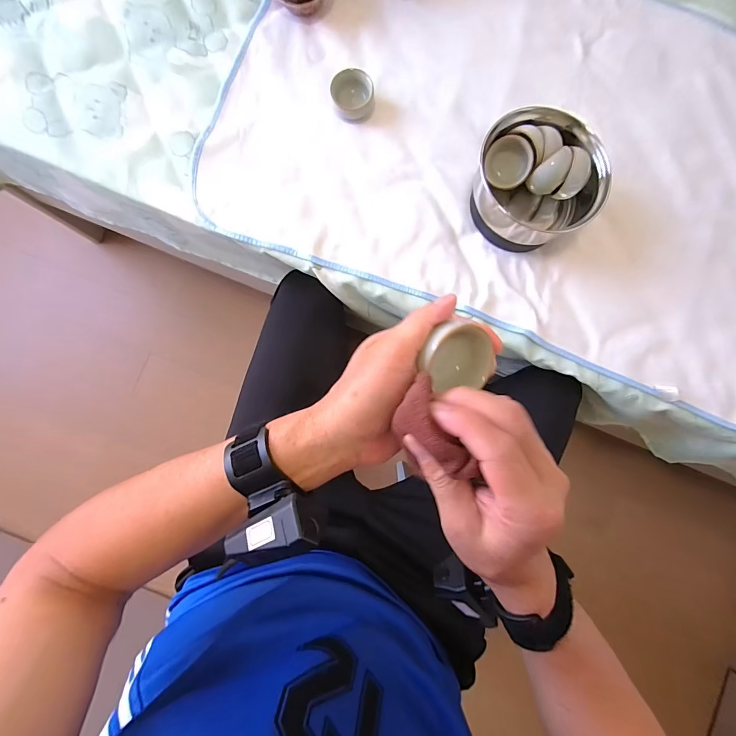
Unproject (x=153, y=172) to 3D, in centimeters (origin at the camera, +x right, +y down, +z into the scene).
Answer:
(-29.7, -27.1, 53.1)

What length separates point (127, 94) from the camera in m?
0.535

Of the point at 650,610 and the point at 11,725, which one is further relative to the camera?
the point at 650,610

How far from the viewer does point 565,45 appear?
22.09 inches

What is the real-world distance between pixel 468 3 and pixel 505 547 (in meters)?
0.740

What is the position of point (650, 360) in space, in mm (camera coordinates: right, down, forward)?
(399, -11, 527)

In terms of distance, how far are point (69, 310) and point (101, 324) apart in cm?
8.7

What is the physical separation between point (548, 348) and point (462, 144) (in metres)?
0.316

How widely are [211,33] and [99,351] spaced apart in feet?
3.303

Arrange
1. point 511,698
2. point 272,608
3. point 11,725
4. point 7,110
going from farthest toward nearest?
point 7,110
point 511,698
point 272,608
point 11,725

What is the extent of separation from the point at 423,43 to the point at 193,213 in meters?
0.423

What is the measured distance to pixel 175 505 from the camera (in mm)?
267

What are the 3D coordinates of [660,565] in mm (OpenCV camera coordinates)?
(966, 650, 1223)

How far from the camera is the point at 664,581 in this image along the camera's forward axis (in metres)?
1.212

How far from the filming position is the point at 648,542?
1.249 metres

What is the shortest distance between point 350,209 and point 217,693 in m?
0.514

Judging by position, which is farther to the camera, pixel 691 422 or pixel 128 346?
pixel 128 346

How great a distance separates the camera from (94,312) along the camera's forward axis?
1.177 m

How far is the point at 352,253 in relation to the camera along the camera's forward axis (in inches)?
20.40

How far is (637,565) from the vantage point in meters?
1.263

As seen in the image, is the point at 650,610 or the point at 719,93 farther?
the point at 650,610

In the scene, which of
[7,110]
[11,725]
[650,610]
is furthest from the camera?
[650,610]

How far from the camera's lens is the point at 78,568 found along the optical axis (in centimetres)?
25.5
